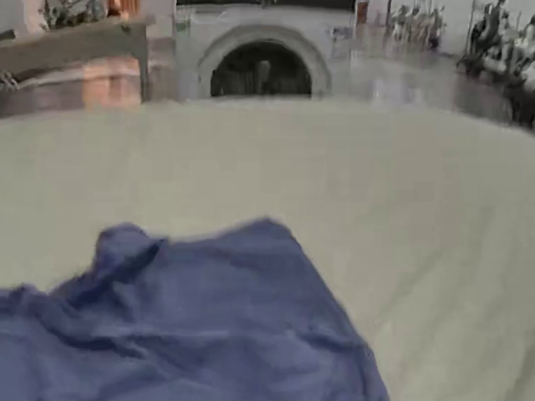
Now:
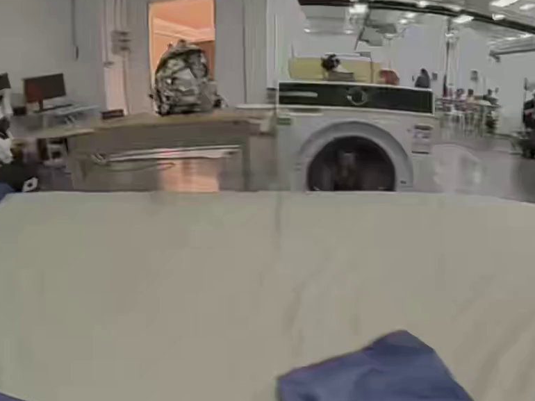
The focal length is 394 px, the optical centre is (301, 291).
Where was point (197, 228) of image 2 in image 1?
[43, 154]
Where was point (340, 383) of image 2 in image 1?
[125, 370]
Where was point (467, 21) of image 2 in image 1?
out of view
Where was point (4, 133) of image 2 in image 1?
out of view
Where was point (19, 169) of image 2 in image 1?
out of view
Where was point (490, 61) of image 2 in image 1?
out of view
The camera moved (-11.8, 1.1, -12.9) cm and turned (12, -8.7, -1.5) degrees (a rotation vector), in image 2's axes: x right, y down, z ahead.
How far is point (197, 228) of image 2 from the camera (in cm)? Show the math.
In image 1: (43, 154)
Lens distortion: too large to triangulate
Depth ≈ 72.8 cm
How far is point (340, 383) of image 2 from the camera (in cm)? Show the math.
In image 1: (125, 370)
Lens distortion: too large to triangulate
Depth ≈ 36.7 cm
